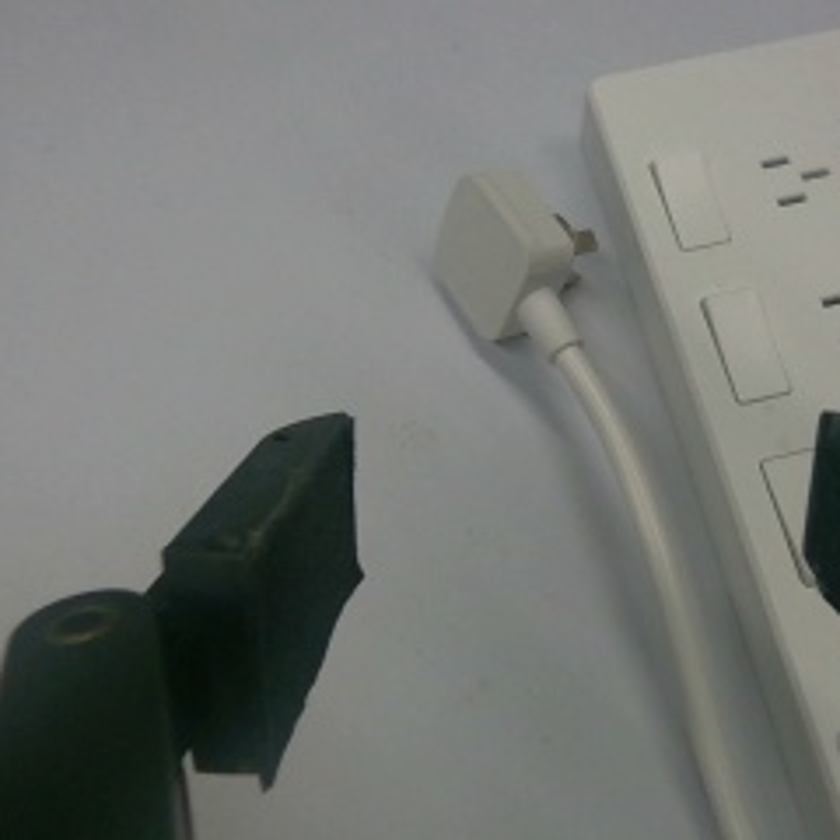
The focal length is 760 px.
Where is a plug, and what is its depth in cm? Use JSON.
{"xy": [512, 246], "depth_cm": 19.1}
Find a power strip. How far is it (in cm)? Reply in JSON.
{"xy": [827, 302], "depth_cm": 19.3}
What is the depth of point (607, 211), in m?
0.23
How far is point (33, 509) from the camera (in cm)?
20.7
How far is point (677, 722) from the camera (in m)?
0.18
